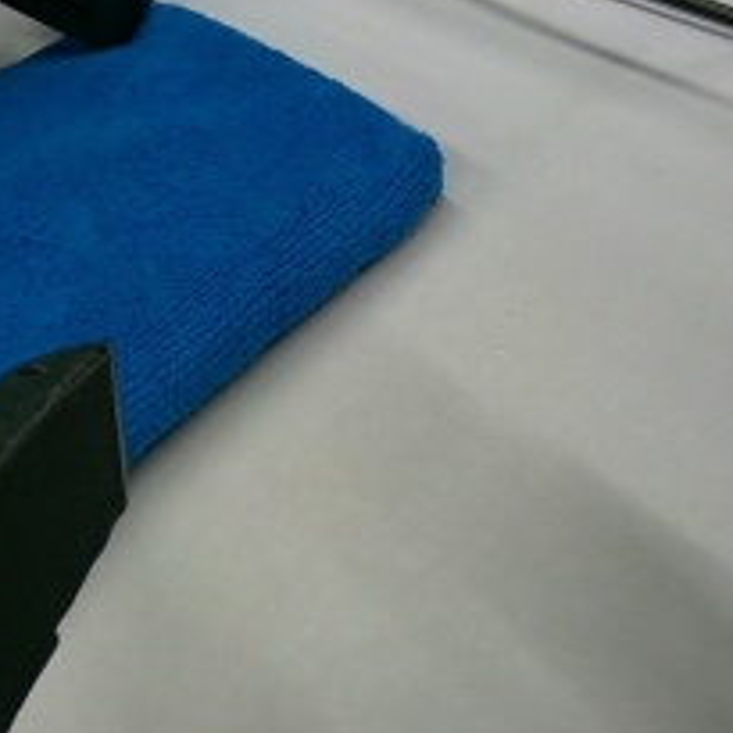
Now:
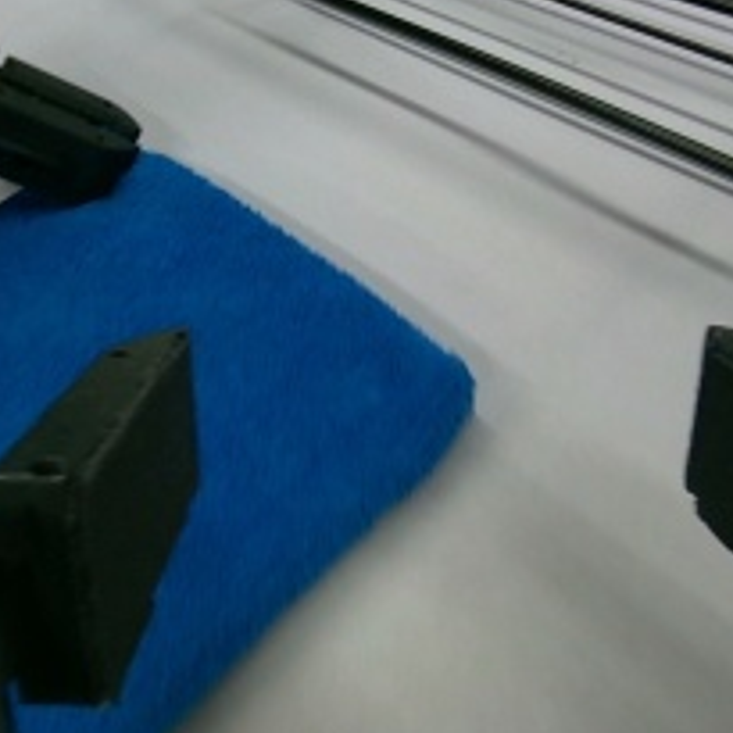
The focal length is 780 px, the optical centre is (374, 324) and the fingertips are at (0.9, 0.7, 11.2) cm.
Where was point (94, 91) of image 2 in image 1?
out of view
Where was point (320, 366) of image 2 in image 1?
[313, 154]
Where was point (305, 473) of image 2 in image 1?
[294, 222]
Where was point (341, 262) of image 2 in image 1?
[331, 74]
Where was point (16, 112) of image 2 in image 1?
out of view
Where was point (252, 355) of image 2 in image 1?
[255, 148]
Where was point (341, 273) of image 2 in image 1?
[331, 79]
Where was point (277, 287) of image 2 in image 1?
[275, 91]
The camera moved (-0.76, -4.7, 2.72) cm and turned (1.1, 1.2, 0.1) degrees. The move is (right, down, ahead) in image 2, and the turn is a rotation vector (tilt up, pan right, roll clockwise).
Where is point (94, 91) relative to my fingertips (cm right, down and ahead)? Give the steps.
Same point in image 1: out of view, so can't triangulate
Estimated depth ≈ 26.6 cm
Right of the camera = (x - centre x) * depth / focal length = (94 - 374) * 26.6 / 780 = -9.5 cm
Down from the camera = (y - centre y) * depth / focal length = (91 - 324) * 26.6 / 780 = -7.9 cm
From the fingertips = (right, down, depth) - fingertips = (-9.5, -7.9, 26.6) - (0.9, 0.7, 11.2) = (-10.4, -8.6, 15.4) cm
Is that point where the fingertips would close? no
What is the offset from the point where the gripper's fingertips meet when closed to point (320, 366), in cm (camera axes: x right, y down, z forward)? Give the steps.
Same point in image 1: (313, 154)
Lens distortion: small
Corrected for the turn = (313, 154) rotated by (-1.1, -1.2, -0.1) degrees = (297, 169)
Parallax in y = 169 - 366 = -197 px
Pixels from centre = 169 - 324 = -155 px
Depth = (focal length * move down - pixels from centre * move ahead) / parallax = (780 * (-4.7) - (-155) * 2.72) / (-197) = (-3666 - (-421.6)) / (-197) = -3244.4 / (-197) = 16.5 cm
Right of the camera = (x - centre x) * depth / focal length = (320 - 374) * 16.5 / 780 = -1.1 cm
Down from the camera = (y - centre y) * depth / focal length = (366 - 324) * 16.5 / 780 = 0.9 cm
From the fingertips = (right, down, depth) - fingertips = (-1.1, 0.9, 16.5) - (0.9, 0.7, 11.2) = (-2.0, 0.2, 5.3) cm
Is that point where the fingertips would close? no
